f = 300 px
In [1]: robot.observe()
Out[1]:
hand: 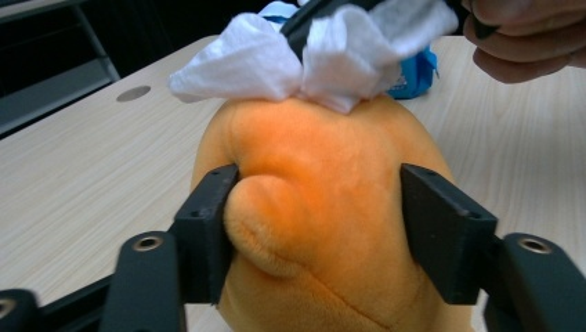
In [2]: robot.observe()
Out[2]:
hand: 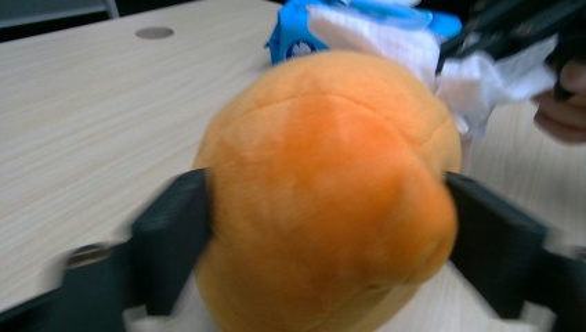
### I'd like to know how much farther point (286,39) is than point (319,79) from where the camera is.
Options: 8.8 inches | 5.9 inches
8.8 inches

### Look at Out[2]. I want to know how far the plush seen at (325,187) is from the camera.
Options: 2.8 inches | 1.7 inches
2.8 inches

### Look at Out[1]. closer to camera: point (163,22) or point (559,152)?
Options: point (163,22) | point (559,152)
point (559,152)

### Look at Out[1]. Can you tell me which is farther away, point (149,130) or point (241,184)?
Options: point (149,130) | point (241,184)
point (149,130)

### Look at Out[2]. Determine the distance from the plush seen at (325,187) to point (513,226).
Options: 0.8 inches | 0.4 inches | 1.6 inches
1.6 inches

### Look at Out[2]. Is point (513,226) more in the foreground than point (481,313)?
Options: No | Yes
Yes

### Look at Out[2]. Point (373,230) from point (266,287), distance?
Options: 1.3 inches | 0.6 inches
1.3 inches

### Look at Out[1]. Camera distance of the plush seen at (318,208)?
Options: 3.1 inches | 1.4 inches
3.1 inches

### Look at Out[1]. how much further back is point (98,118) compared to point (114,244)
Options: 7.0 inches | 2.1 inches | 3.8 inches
7.0 inches

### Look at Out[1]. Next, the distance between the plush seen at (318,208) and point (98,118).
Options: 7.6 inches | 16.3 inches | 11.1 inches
16.3 inches

